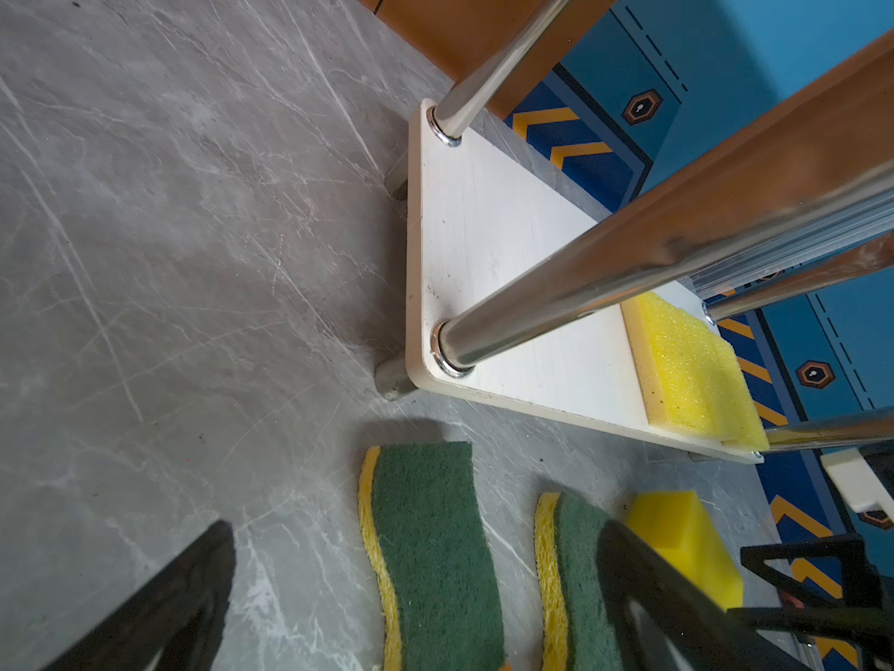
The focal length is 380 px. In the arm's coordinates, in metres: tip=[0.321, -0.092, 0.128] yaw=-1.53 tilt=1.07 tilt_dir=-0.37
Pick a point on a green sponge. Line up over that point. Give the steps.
Green sponge: pixel (422, 527)
Spot straight below the gripper: (268, 543)
Offset right in the image ≈ 0.071 m
Offset up in the image ≈ 0.006 m
Image right, in the arm's axes = (cos(yaw), sin(yaw)) = (cos(-1.53), sin(-1.53)) = (0.041, -0.999)
Image up, in the arm's axes = (-sin(yaw), cos(yaw)) = (0.999, 0.041)
Move = offset right · image right + offset up · image up = 0.071 · (0.041, -0.999) + 0.006 · (0.999, 0.041) = (0.009, -0.071) m
Target = tip + move = (0.321, -0.092) + (0.009, -0.071) = (0.330, -0.163) m
Length of the move = √(0.009² + (-0.071)²) = 0.072 m
Already lined up (within 0.02 m)? 0.072 ≥ 0.02, so no
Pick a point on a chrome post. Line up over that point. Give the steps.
Chrome post: pixel (451, 115)
Spot straight below the gripper: (268, 543)
Offset right in the image ≈ 0.056 m
Offset up in the image ≈ 0.238 m
Image right, in the arm's axes = (cos(yaw), sin(yaw)) = (cos(-1.53), sin(-1.53)) = (0.041, -0.999)
Image up, in the arm's axes = (-sin(yaw), cos(yaw)) = (0.999, 0.041)
Move = offset right · image right + offset up · image up = 0.056 · (0.041, -0.999) + 0.238 · (0.999, 0.041) = (0.240, -0.046) m
Target = tip + move = (0.321, -0.092) + (0.240, -0.046) = (0.561, -0.138) m
Length of the move = √(0.240² + (-0.046)²) = 0.244 m
Already lined up (within 0.02 m)? 0.244 ≥ 0.02, so no
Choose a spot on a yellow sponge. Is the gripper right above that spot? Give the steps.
Yellow sponge: pixel (697, 399)
Spot straight below the gripper: (268, 543)
Offset right in the image ≈ 0.322 m
Offset up in the image ≈ 0.098 m
Image right, in the arm's axes = (cos(yaw), sin(yaw)) = (cos(-1.53), sin(-1.53)) = (0.041, -0.999)
Image up, in the arm's axes = (-sin(yaw), cos(yaw)) = (0.999, 0.041)
Move = offset right · image right + offset up · image up = 0.322 · (0.041, -0.999) + 0.098 · (0.999, 0.041) = (0.111, -0.318) m
Target = tip + move = (0.321, -0.092) + (0.111, -0.318) = (0.432, -0.410) m
Length of the move = √(0.111² + (-0.318)²) = 0.337 m
Lined up (within 0.02 m)? 0.337 ≥ 0.02, so no
